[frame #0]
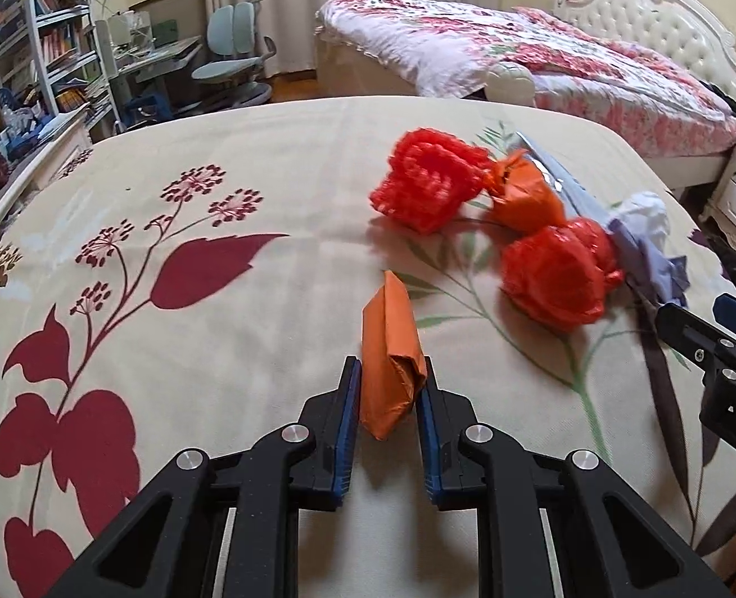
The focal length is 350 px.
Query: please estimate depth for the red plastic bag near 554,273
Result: Approximately 122 millimeters.
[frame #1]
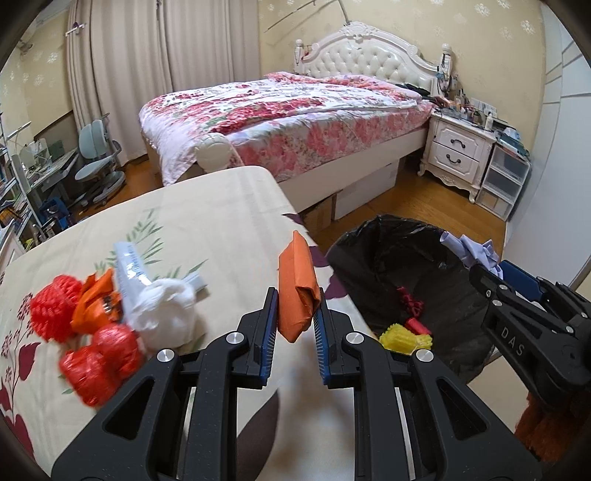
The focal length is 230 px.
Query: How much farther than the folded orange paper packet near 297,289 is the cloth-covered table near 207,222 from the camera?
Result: Approximately 152 millimeters.
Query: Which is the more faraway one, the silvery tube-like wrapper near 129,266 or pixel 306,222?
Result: Pixel 306,222.
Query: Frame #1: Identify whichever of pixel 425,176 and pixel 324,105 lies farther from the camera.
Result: Pixel 425,176.
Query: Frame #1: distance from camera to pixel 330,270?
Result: Approximately 200 millimeters.
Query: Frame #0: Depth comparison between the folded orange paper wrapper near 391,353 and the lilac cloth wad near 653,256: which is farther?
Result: The lilac cloth wad.
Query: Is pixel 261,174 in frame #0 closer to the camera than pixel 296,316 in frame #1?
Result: No.
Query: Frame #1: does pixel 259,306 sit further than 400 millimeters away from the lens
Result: No.
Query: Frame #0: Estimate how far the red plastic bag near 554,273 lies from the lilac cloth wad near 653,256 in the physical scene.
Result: Approximately 69 millimeters.
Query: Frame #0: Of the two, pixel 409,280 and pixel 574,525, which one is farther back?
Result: Pixel 409,280.
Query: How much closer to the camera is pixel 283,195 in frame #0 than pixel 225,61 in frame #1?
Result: 1938 millimeters.
